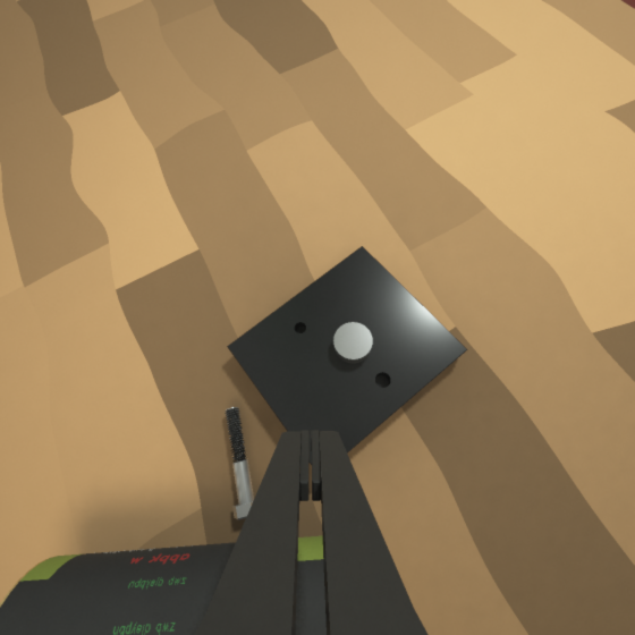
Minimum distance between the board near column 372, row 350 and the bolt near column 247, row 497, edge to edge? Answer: ~1.4 cm
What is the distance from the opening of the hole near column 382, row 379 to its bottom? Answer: ~0.9 cm
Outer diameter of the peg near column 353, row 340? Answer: ~2.0 cm
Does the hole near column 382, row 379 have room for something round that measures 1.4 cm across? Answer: nope
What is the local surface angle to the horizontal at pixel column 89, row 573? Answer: ~60 deg
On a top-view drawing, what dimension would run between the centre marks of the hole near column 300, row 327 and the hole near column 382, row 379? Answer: ~5.2 cm
